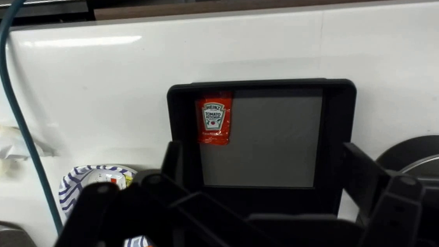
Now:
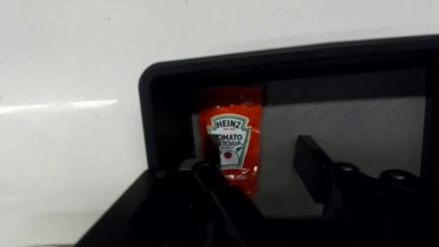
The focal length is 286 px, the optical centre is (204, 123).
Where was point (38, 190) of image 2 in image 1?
[110, 135]
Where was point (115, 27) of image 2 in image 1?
[150, 51]
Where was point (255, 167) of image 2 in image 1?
[227, 130]
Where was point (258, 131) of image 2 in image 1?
[229, 111]
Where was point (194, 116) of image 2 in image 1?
[195, 101]
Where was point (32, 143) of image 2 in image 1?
[106, 111]
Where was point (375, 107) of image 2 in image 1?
[295, 101]
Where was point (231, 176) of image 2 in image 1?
[214, 133]
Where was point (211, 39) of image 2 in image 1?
[204, 60]
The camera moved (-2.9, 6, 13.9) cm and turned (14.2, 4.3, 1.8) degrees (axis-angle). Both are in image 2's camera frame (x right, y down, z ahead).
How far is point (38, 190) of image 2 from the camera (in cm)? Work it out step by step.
Same point in image 1: (110, 135)
Lens distortion: small
With the camera's turn undone = (110, 135) rotated by (-14.2, -4.3, -1.8) degrees = (82, 213)
Disparity in x = 82 − 38 = 44 px
Pixels from centre = 82 − 204 = -122 px
Depth = (focal length × move right − pixels from centre × move ahead) ÷ disparity = (286 × (-2.9) − (-122) × 13.9) ÷ 44 = (-829.4 − (-1695.8)) ÷ 44 = 866.4 ÷ 44 = 19.7 cm
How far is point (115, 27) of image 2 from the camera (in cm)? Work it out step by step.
Same point in image 1: (150, 51)
Lens distortion: small
With the camera's turn undone = (150, 51) rotated by (-14.2, -4.3, -1.8) degrees = (128, 125)
Disparity in y = 125 − 27 = 98 px
Pixels from centre = 125 − 123 = 2 px
Depth = (focal length × move down − pixels from centre × move ahead) ÷ disparity = (286 × 6 − 2 × 13.9) ÷ 98 = (1716 − 27.8) ÷ 98 = 1688.2 ÷ 98 = 17.2 cm
